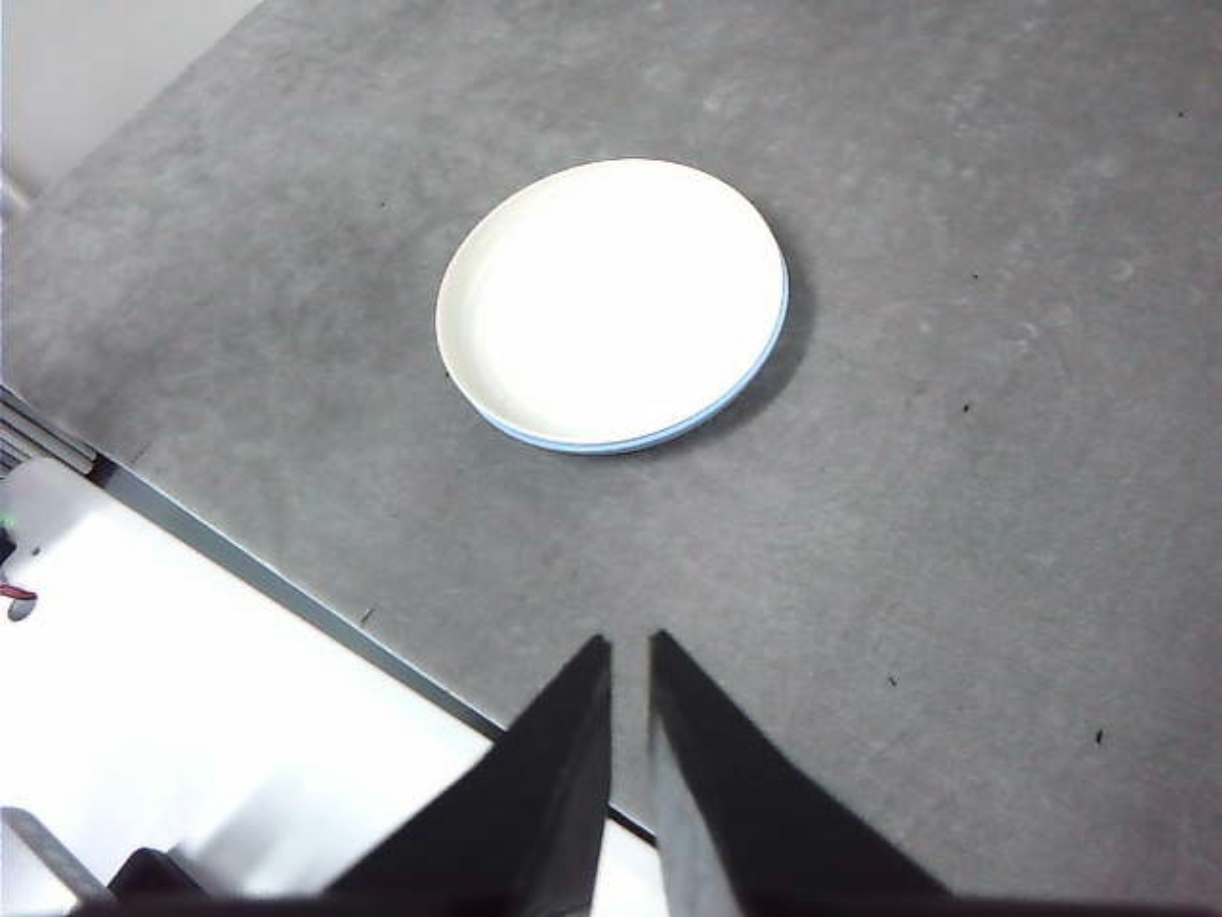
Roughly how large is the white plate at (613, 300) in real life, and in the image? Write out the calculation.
Real size: about 19.8 cm
Edges: (457, 384), (766, 229)
Size in pixels = sqrt((766 - 457)^2 + (384 - 229)^2) = 346 px
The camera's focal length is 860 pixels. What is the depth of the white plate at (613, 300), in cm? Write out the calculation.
Distance from the camera = focal length * real size / size in pixels = 860 * 19.8 / 346 = 49.2 cm
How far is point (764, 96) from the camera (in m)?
0.59
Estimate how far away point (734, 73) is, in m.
0.61
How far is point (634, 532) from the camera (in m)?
0.45
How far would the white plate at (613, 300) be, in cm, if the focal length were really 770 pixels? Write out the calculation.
Distance from the camera = focal length * real size / size in pixels = 770 * 19.8 / 346 = 44.1 cm
